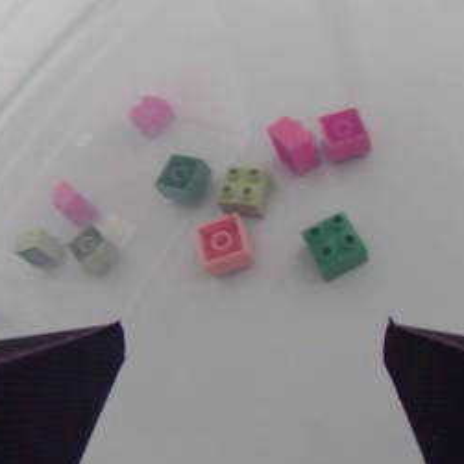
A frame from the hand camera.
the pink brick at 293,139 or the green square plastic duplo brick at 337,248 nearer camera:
The green square plastic duplo brick.
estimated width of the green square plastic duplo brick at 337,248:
1.2 inches.
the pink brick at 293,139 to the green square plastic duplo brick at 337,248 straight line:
3.5 inches.
